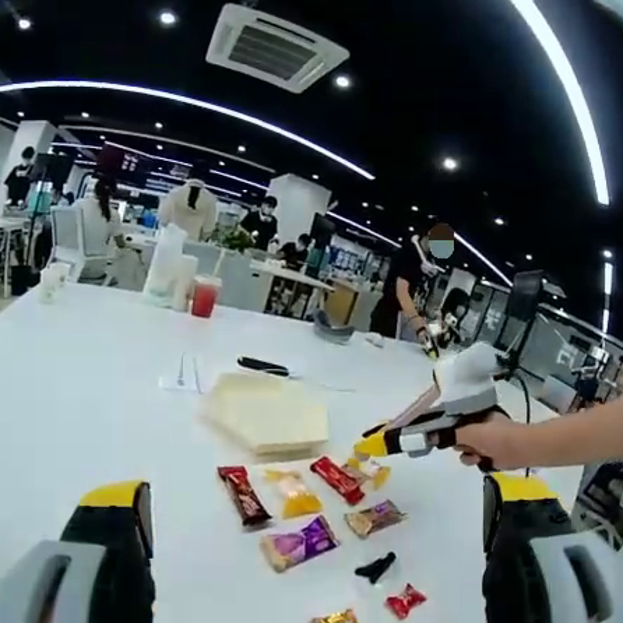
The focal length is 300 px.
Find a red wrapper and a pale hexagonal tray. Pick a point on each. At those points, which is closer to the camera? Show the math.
Red wrapper: pixel (335, 478), depth ≈ 38.0 cm
Pale hexagonal tray: pixel (266, 414), depth ≈ 49.3 cm
Depths: 38.0 < 49.3
Closer: red wrapper
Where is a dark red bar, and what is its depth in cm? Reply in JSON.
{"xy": [240, 496], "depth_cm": 29.3}
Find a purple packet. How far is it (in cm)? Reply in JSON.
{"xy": [299, 541], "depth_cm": 25.5}
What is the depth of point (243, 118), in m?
2.878
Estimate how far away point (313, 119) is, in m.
3.023
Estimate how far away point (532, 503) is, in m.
0.067
